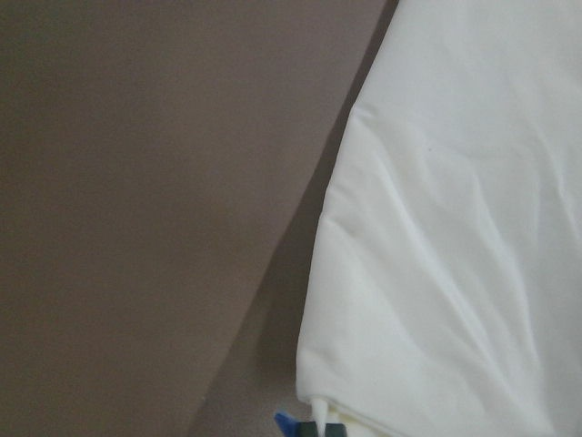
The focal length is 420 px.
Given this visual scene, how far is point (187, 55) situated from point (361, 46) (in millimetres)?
94

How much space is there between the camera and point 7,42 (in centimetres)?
20.3

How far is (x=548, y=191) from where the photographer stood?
250mm

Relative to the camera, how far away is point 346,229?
0.220 meters

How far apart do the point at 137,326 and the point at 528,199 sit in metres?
0.226

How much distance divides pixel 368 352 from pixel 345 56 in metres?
0.156

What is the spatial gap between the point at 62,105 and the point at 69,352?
0.118 metres

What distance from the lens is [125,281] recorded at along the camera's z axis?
204mm

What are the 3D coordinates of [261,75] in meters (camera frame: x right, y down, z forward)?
(-0.016, -0.077, 0.223)

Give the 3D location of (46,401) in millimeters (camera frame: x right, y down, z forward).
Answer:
(-113, 83, 194)

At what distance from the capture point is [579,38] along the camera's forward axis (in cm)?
26.1

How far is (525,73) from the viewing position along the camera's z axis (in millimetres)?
254

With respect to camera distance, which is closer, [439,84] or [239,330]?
[239,330]

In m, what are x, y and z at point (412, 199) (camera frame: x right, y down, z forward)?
(0.067, -0.012, 0.235)

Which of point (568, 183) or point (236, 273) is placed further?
point (568, 183)

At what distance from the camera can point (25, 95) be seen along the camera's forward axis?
20.2 centimetres

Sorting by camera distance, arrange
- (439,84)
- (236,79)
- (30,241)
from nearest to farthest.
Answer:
(30,241), (236,79), (439,84)

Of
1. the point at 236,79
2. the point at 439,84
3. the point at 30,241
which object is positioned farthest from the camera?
the point at 439,84

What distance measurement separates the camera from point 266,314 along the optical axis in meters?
0.214

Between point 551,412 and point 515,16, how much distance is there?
0.768 ft

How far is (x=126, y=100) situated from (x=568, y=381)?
287 millimetres

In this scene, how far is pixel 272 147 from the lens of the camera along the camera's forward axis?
8.71 inches

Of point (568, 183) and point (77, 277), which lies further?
point (568, 183)
